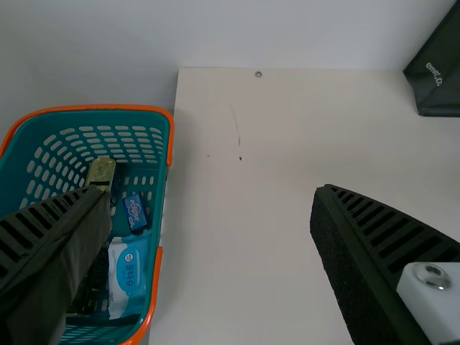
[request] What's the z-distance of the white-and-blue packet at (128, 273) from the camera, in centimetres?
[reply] Estimated at 48.9 cm.
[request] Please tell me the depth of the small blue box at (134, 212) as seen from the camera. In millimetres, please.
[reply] The camera is 572 mm from the small blue box at (134, 212).
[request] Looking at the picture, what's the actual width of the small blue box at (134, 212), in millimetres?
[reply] Approximately 37 mm.
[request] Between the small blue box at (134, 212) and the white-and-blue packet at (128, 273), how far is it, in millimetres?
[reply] 126 mm or so.
